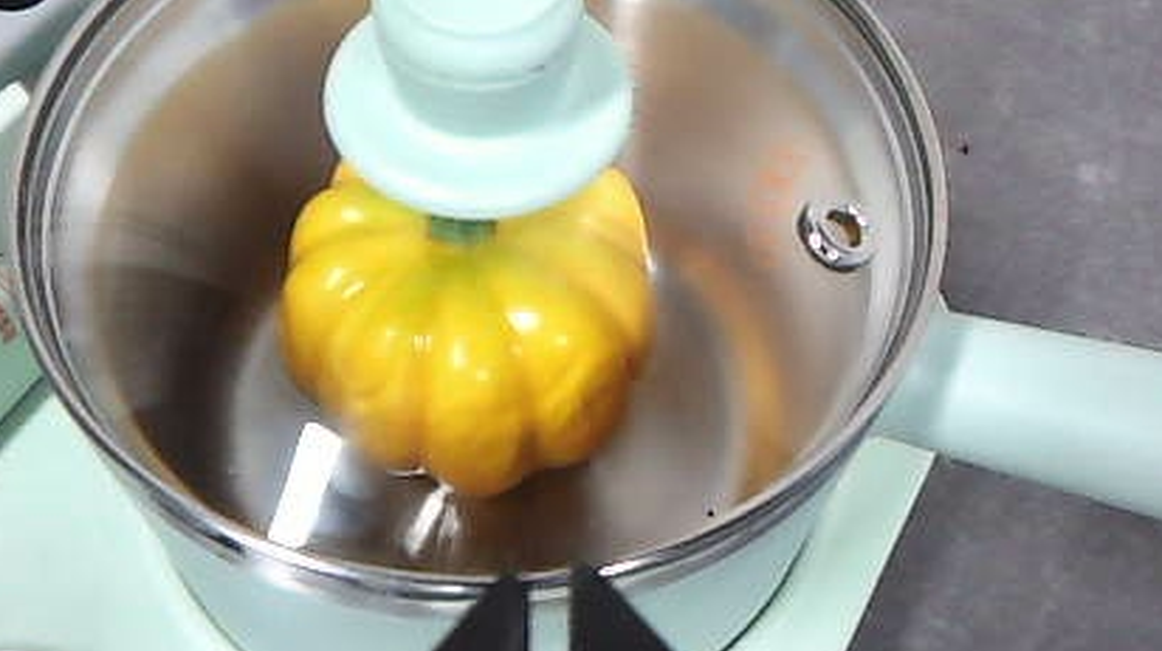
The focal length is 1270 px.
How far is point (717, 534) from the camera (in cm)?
18.3
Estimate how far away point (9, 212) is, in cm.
20.6
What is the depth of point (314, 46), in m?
0.267
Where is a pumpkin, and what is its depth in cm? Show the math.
Position in the image: (475, 348)
Endpoints: (283, 327), (649, 334)
Apparent size = sqrt((649 - 283)^2 + (334 - 327)^2) = 366 px
Actual size ≈ 7.6 cm
Distance = focal length * actual size / apparent size = 1270 * 7.6 / 366 = 26.4 cm
